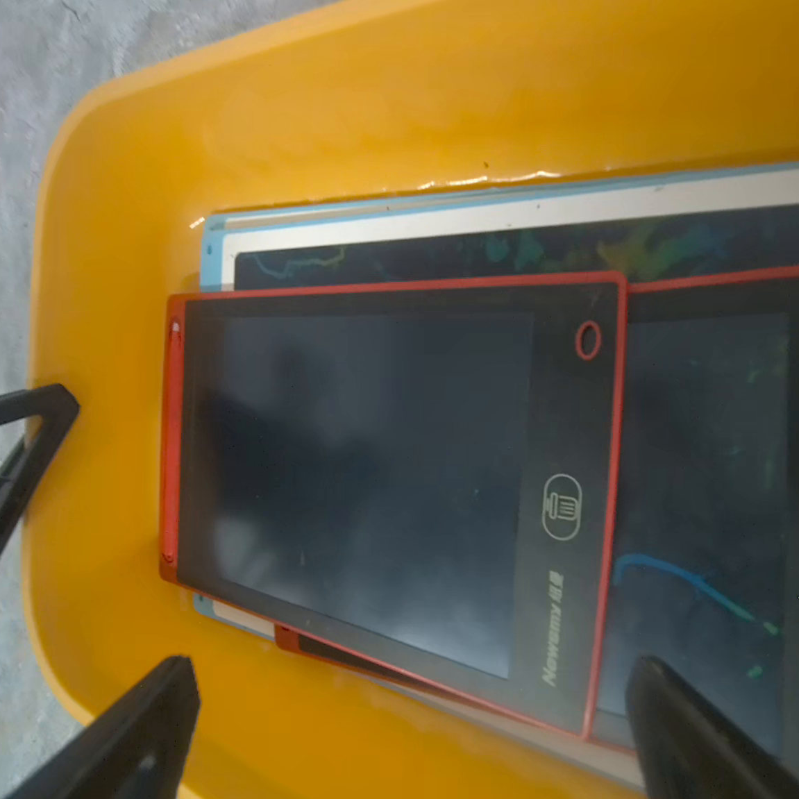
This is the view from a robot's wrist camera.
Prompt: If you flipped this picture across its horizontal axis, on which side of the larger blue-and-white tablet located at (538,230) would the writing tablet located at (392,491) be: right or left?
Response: left

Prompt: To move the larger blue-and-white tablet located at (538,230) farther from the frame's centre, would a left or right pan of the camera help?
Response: left

